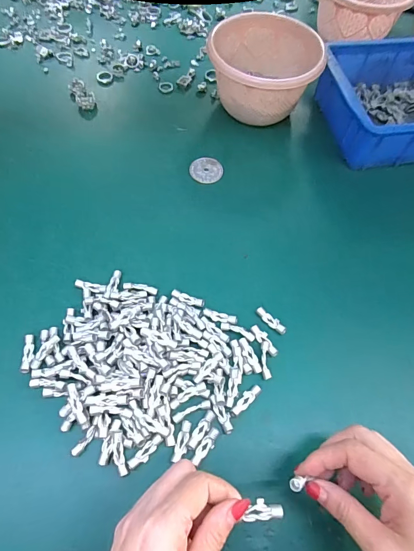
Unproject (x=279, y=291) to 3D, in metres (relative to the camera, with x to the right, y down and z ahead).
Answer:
(0.079, 0.017, 0.392)

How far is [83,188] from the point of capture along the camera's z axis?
43.8cm

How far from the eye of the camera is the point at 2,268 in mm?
389

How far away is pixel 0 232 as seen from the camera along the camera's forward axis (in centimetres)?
40.7

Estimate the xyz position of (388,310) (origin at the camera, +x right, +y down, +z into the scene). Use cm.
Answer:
(19.8, 3.8, 39.2)

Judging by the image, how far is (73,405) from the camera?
30.9 centimetres

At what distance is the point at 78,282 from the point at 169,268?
0.096 meters

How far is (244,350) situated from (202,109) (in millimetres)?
359

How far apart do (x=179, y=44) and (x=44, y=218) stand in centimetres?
38.3

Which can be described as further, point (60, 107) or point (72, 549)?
point (60, 107)

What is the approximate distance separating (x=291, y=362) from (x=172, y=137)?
33.3 centimetres

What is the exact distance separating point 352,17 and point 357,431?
57.7 cm

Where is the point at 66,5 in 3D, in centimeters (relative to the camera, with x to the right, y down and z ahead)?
(-24.3, -46.6, 61.8)

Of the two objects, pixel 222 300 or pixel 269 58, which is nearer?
pixel 222 300

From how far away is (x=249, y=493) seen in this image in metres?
0.298

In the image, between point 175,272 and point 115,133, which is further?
point 115,133

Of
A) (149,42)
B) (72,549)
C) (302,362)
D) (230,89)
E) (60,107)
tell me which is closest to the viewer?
(72,549)

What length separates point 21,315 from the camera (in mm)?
360

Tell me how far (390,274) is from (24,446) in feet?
1.347

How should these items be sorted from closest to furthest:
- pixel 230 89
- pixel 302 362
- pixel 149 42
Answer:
pixel 302 362, pixel 230 89, pixel 149 42

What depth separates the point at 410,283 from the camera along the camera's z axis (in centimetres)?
40.8

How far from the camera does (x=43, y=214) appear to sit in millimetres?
418

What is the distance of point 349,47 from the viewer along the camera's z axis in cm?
49.6
